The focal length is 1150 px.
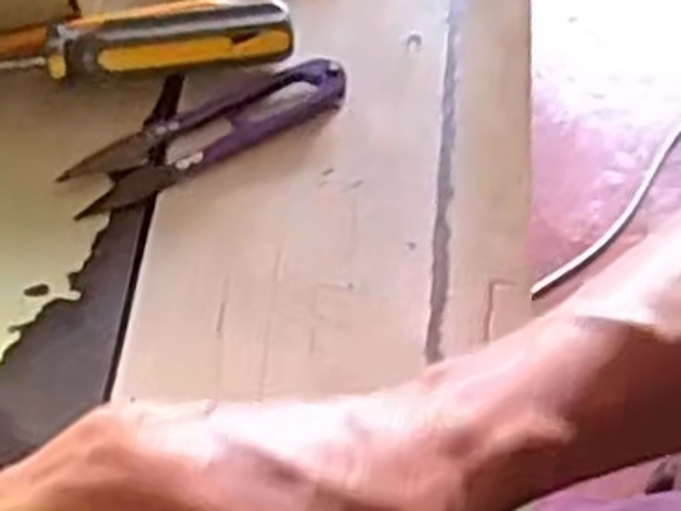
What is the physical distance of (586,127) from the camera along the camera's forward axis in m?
1.401

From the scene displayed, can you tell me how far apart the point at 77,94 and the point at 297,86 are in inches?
3.00

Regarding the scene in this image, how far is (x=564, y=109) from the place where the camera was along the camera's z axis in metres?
1.406

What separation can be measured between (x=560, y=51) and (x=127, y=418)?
1307 mm

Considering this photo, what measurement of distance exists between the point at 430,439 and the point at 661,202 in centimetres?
110.6

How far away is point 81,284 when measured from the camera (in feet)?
1.180

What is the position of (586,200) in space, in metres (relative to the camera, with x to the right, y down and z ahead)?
(0.285, -0.064, 1.332)

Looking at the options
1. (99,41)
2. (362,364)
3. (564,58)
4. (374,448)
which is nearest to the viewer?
(374,448)

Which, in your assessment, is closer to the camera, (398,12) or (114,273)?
(114,273)

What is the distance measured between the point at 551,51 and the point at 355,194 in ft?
3.782

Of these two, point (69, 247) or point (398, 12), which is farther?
point (398, 12)

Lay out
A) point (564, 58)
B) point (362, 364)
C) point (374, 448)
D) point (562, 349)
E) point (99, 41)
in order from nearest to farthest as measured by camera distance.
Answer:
point (374, 448) → point (562, 349) → point (362, 364) → point (99, 41) → point (564, 58)

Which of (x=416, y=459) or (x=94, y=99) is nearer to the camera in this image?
(x=416, y=459)

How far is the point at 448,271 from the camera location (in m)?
0.364

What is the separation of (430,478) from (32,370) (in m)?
0.144

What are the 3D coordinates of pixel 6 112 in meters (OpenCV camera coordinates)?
(-0.115, -0.049, 0.393)

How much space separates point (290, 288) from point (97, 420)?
112mm

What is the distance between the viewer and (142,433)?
0.243 meters

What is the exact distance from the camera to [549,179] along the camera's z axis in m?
1.342

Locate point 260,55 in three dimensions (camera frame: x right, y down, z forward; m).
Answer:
(-0.028, -0.069, 0.396)

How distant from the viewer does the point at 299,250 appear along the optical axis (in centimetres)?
36.2

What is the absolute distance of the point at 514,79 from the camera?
0.420 m

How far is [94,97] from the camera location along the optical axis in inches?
15.58
